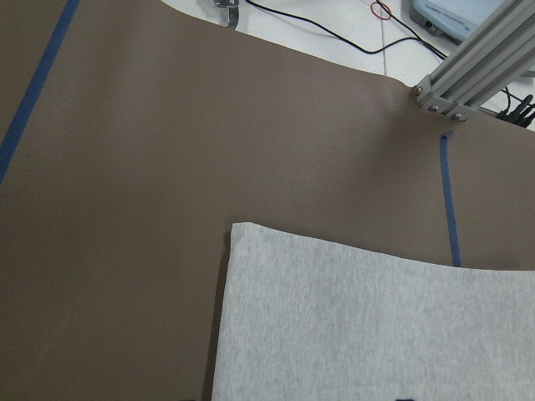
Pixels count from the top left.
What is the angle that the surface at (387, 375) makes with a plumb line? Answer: 89 deg.
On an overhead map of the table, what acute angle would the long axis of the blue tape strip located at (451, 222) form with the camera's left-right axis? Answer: 83 deg.
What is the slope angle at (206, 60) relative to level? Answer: 0 deg.
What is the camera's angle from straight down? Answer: 30 deg.
